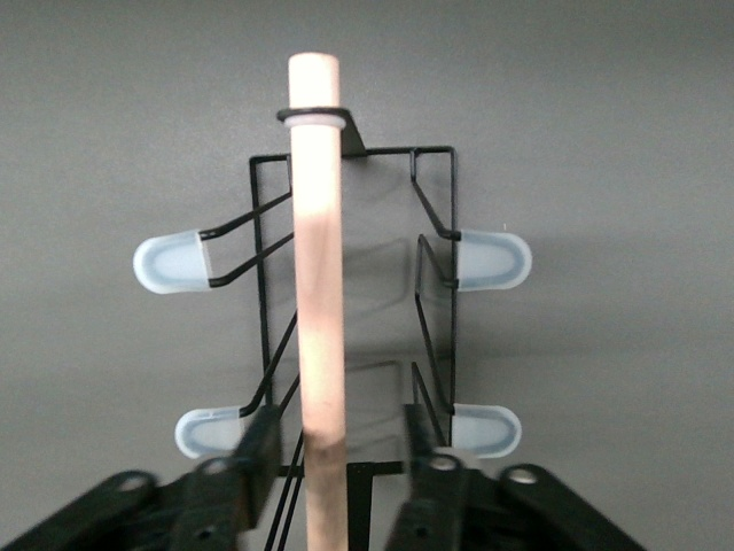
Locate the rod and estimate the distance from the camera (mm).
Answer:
(320,311), 125 mm

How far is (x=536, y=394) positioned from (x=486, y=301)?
78 millimetres

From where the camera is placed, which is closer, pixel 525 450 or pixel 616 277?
pixel 616 277

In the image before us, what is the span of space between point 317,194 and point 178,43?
230 mm

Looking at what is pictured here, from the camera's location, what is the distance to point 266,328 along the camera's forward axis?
311 millimetres

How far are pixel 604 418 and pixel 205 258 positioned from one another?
303 millimetres

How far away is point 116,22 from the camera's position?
27.7 cm

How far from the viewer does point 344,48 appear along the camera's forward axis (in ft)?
0.909

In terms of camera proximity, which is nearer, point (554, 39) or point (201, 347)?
point (554, 39)

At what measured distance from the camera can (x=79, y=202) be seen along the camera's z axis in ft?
0.979

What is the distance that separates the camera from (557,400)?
12.48 inches

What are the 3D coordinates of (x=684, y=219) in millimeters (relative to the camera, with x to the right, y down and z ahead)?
(208, -40, 292)

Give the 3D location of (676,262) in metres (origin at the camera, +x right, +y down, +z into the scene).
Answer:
(0.206, -0.012, 0.297)

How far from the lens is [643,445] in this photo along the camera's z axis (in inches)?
12.69

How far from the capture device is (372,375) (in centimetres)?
31.6

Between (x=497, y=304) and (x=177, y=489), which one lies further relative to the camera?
(x=497, y=304)

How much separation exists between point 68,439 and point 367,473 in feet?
0.743

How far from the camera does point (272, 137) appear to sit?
11.33 inches
